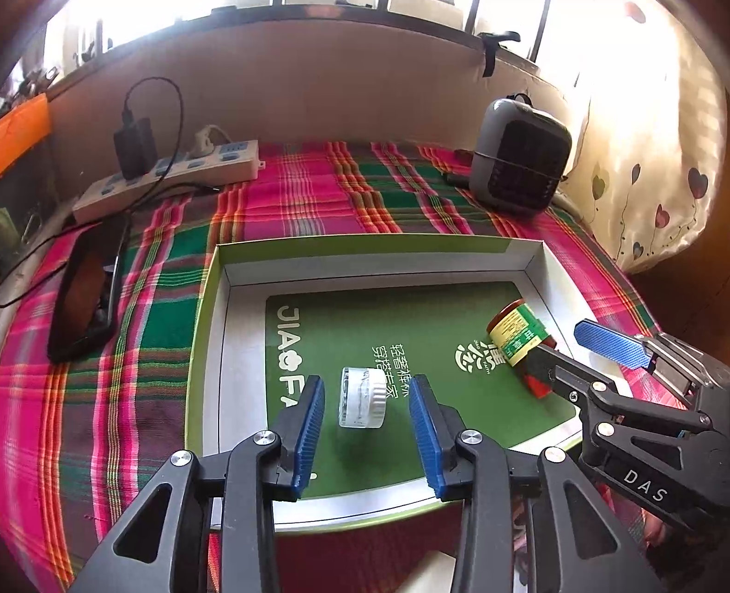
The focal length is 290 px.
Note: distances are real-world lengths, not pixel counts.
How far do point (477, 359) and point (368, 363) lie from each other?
67mm

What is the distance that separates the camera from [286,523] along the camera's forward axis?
0.297 feet

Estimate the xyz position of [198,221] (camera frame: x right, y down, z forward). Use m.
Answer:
(-0.147, -0.068, 0.216)

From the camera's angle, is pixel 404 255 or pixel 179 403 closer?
pixel 179 403

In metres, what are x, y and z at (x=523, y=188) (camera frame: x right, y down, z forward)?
(0.182, -0.126, 0.274)

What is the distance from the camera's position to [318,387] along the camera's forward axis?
109 millimetres

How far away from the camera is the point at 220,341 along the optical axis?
0.141 m

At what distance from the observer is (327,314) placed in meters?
0.169

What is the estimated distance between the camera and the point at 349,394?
4.34 inches

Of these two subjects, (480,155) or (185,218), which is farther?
(480,155)

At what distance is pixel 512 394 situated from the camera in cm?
14.6

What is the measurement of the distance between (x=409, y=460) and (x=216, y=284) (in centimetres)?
13.7

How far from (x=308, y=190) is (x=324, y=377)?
19.9cm

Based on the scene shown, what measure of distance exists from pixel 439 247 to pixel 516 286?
0.266 ft

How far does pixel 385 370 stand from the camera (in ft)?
0.487

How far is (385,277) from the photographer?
19.0 cm

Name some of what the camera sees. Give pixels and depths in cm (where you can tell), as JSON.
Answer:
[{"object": "white ribbed lid", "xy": [363, 398], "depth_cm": 10.9}, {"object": "shallow white-walled box", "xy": [365, 269], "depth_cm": 18.4}, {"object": "grey fan heater", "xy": [522, 158], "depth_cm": 25.0}, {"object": "dark phone", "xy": [83, 296]}]

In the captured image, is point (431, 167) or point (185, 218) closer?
point (185, 218)
